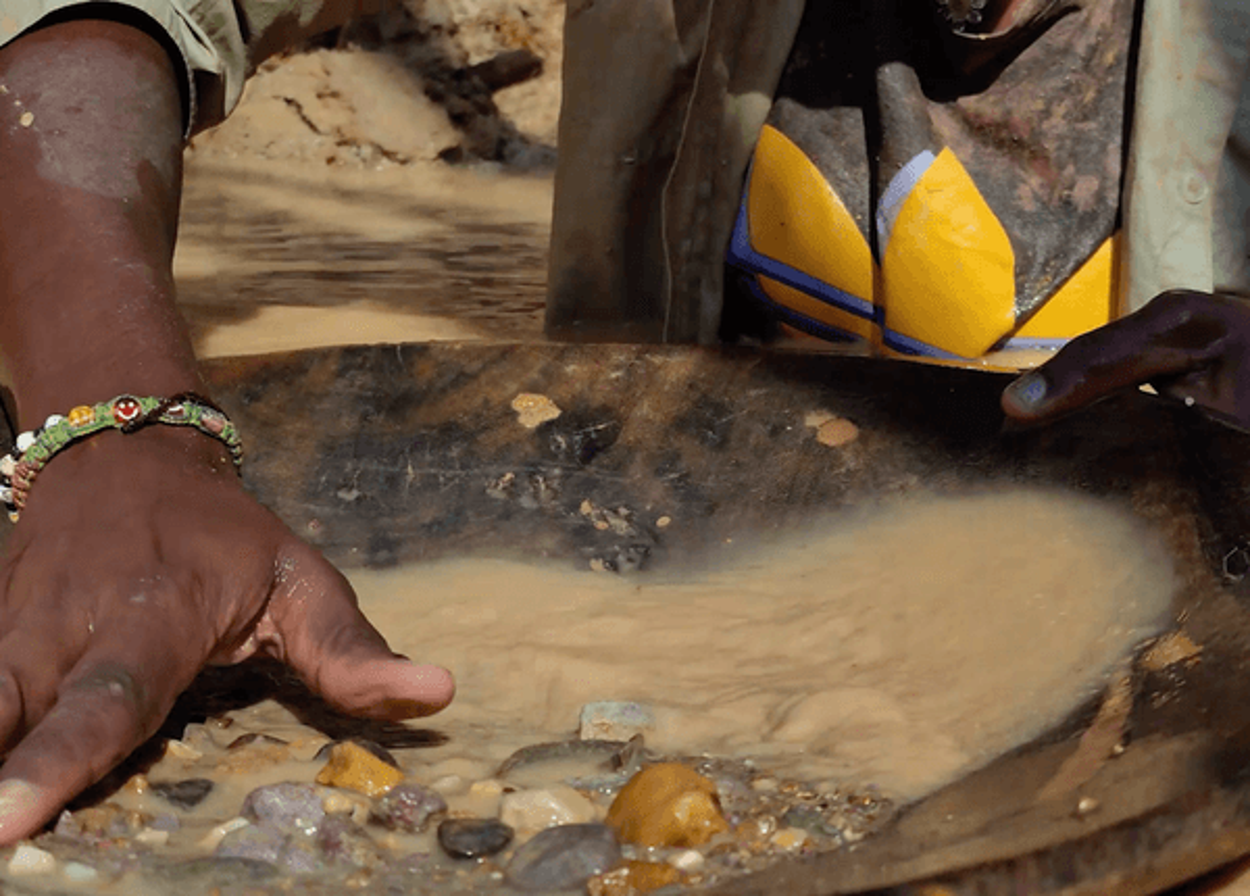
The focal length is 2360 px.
How far away from the viewer does the white pebble near 546,809 sit in mm? Answer in JSON.
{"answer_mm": 781}
How far away from the viewer does the small rock near 580,761 sit in mm? Answer in JSON.
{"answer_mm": 842}
How far away from the viewer does pixel 163,11 sit in mm? Answer in JSON.
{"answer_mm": 1128}
How far away from the viewer does the yellow pebble near 667,807 sit in mm? Answer in JSON.
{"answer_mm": 761}
How far away from the viewer does pixel 1034,528 sit in mm? Answer in JSON.
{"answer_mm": 1010}
How far away from the viewer does pixel 992,555 sit in mm? Answer in JSON.
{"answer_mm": 995}
